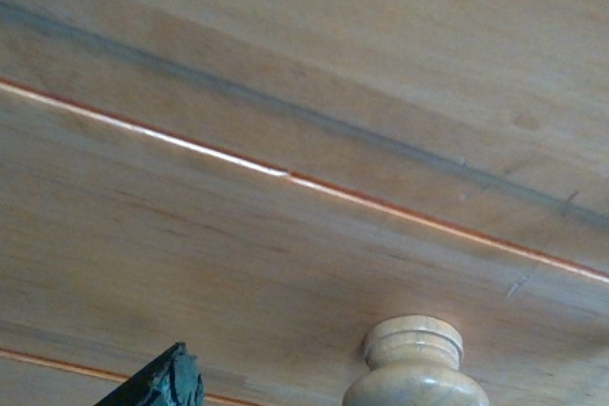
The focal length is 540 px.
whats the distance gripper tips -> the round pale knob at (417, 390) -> ~0.6 in
